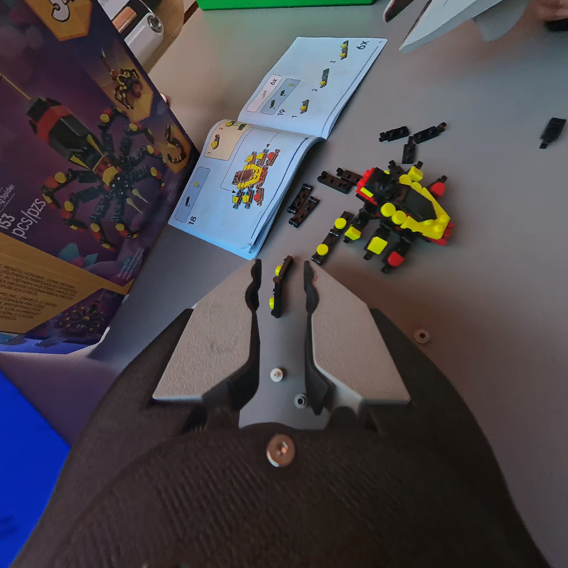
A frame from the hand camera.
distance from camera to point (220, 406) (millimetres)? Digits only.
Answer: 64
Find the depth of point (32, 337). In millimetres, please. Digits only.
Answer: 159
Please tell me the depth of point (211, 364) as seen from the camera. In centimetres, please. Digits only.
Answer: 7.2
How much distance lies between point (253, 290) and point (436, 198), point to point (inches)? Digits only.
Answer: 5.9
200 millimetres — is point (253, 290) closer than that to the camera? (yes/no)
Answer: yes
